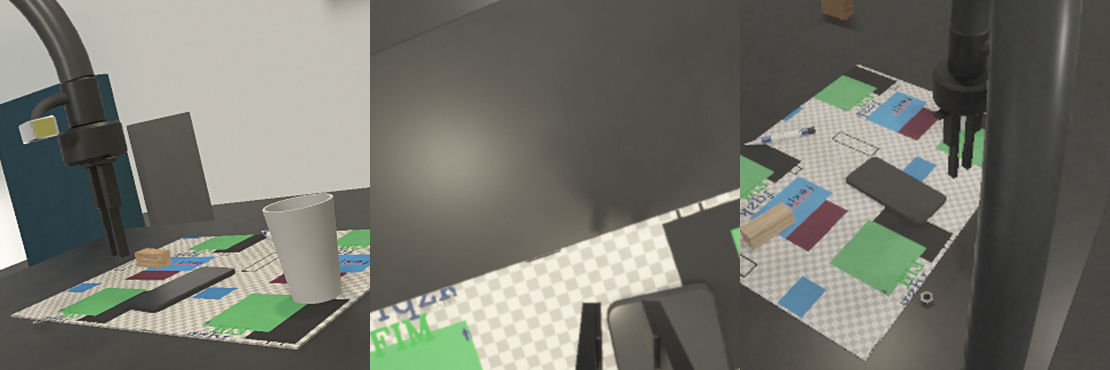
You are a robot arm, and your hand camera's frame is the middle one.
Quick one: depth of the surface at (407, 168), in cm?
About 26.7 centimeters from the camera.
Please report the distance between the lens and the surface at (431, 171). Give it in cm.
I'd estimate 26.5 centimeters.
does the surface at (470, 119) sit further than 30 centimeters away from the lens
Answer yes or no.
No
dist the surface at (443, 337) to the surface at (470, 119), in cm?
About 15.7 centimeters apart.
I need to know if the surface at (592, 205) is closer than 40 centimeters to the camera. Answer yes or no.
Yes
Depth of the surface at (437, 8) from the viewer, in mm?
The camera is 1039 millimeters from the surface at (437, 8).
